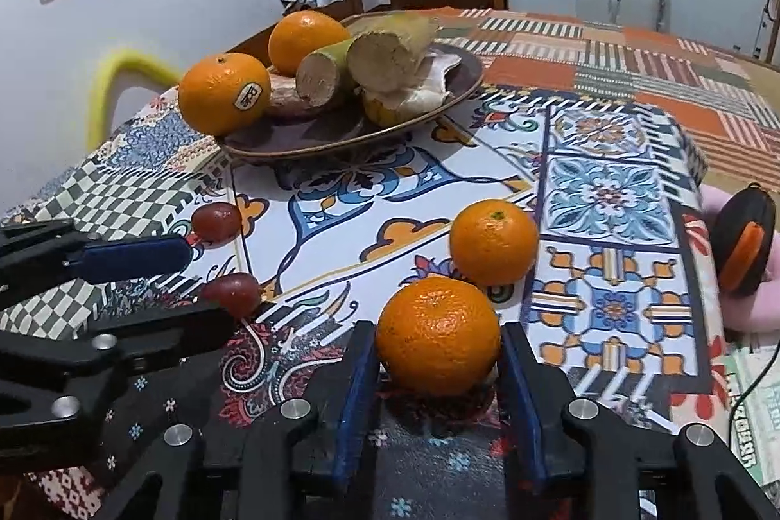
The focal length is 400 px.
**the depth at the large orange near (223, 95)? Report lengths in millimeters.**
200 millimeters.

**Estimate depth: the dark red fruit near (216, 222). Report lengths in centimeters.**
18.0 centimeters.

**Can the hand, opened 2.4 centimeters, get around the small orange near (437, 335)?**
No.

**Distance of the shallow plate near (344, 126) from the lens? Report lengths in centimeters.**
24.4 centimeters.

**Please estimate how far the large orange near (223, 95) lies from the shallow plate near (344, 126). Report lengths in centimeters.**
8.1 centimeters.

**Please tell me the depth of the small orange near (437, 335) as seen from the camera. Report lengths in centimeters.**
10.5 centimeters.

